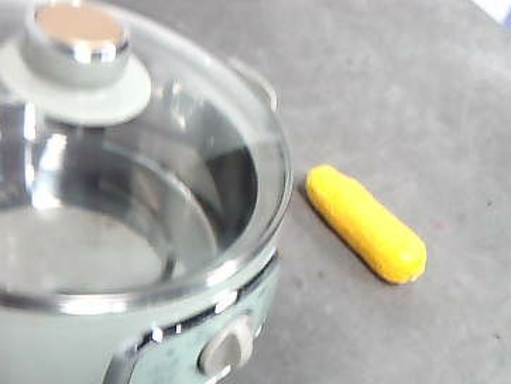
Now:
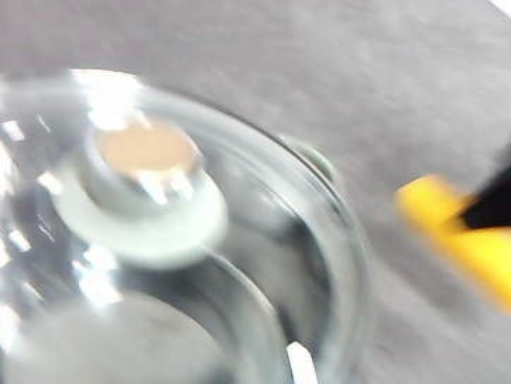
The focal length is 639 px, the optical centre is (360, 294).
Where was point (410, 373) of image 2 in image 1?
[342, 295]
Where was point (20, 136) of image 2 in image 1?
out of view
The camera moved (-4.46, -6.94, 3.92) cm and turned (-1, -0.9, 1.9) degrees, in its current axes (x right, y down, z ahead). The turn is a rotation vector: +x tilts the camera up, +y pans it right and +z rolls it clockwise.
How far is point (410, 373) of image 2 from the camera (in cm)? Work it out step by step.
In image 1: (342, 295)
Lens distortion: small
Without the rotation = (342, 295) rotated by (1, 0.9, -1.9) degrees = (352, 284)
Disparity in y = 284 - 373 = -89 px
Pixels from centre = 284 - 294 = -10 px
Depth = (focal length × move down - pixels from centre × move ahead) / disparity = (639 × (-6.94) - (-10) × 3.92) / (-89) = (-4434.66 - (-39.2)) / (-89) = -4395.46 / (-89) = 49.4 cm
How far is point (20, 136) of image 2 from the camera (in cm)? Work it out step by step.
In image 1: out of view, so can't triangulate
Estimated depth ≈ 33.5 cm
